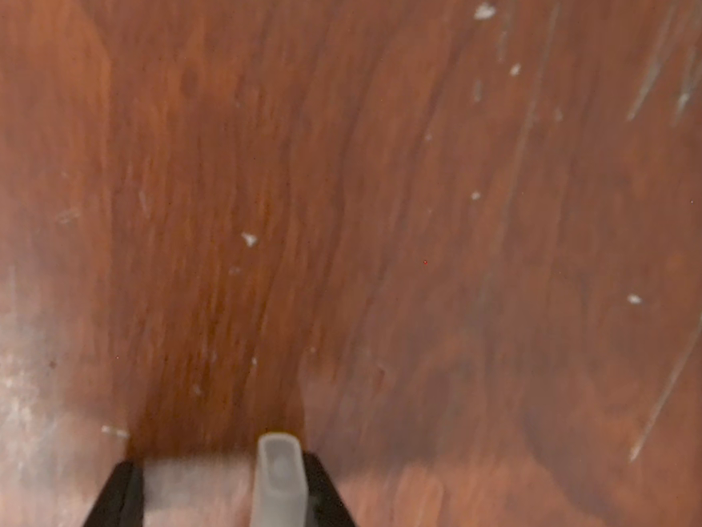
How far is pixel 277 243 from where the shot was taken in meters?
0.087

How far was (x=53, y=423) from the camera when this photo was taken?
8.7 centimetres

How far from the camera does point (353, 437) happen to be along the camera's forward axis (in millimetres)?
106

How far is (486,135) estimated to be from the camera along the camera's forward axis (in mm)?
91

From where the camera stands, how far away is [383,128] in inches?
3.36

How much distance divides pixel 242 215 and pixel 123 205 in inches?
0.74

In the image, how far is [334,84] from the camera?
8.0 cm

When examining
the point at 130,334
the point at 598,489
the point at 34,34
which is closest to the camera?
the point at 34,34

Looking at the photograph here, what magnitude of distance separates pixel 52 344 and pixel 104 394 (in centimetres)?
1.2

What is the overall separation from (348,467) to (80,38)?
0.276 ft

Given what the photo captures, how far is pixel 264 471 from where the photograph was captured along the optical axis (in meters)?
0.098

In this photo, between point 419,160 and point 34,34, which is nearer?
point 34,34

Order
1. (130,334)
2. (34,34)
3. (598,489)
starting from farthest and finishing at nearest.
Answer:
(598,489)
(130,334)
(34,34)

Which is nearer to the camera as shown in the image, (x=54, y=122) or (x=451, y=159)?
(x=54, y=122)

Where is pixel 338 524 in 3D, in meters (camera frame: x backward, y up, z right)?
(-0.085, -0.034, -0.003)

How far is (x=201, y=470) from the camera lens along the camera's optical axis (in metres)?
0.099

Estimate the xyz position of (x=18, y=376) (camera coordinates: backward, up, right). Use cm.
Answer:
(-8.2, -1.8, -5.5)

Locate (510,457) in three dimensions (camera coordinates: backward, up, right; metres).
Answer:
(-0.117, -0.033, 0.028)

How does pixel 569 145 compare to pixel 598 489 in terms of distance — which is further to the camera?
pixel 598 489

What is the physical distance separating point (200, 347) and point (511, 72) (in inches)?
2.53

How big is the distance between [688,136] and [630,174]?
10 millimetres

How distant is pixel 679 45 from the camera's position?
95 mm

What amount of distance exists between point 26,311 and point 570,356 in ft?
0.313
